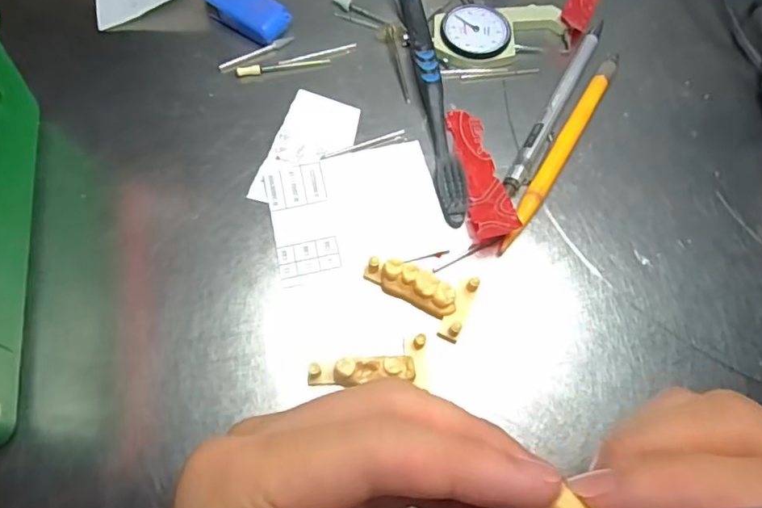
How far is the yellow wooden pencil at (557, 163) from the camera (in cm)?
26.8
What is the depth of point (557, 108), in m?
0.28
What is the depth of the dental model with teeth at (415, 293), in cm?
22.7
